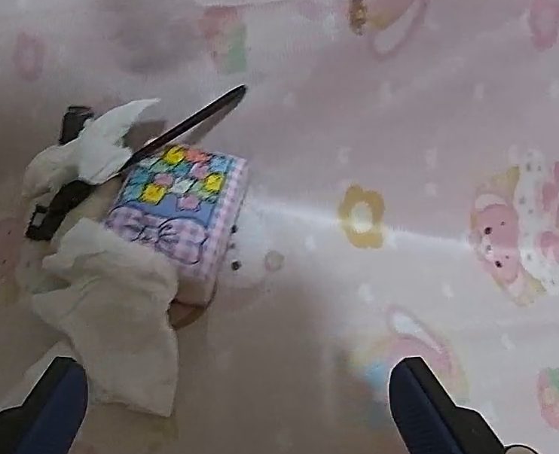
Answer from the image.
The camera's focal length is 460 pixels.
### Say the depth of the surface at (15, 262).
I'd estimate 20.2 cm.

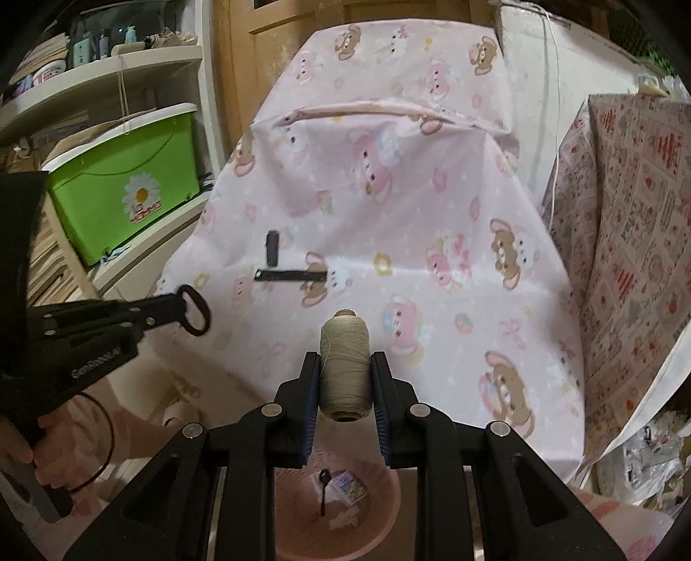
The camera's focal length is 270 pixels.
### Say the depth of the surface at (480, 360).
I'd estimate 23.0 cm.

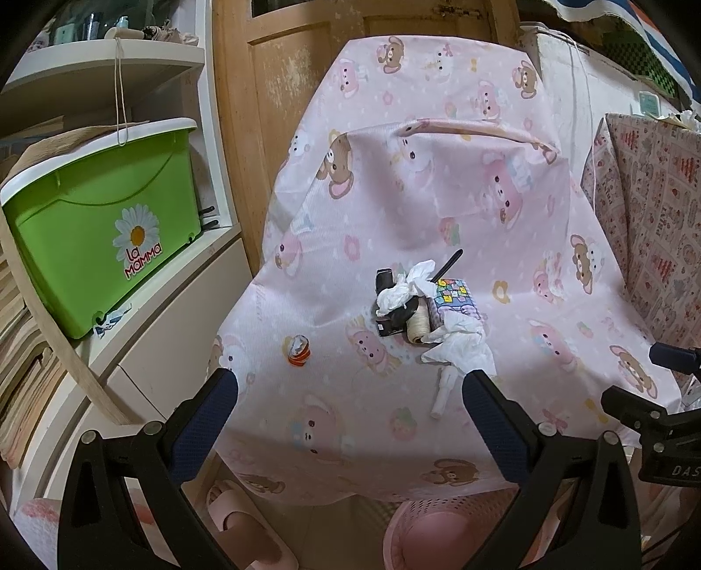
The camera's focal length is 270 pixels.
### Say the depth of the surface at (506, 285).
I'd estimate 30.8 cm.

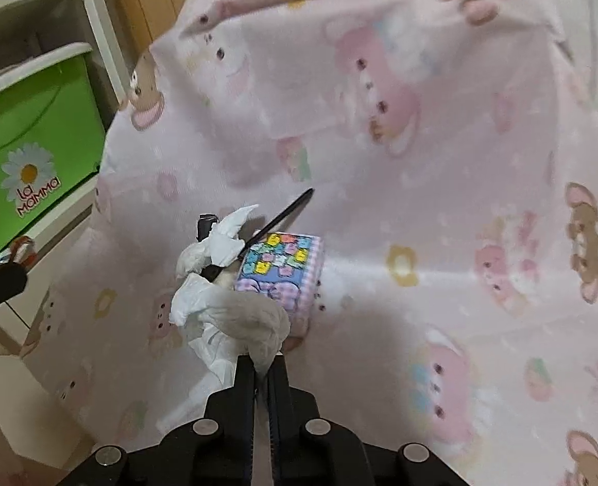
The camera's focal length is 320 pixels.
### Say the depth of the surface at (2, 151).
I'd estimate 32.5 cm.

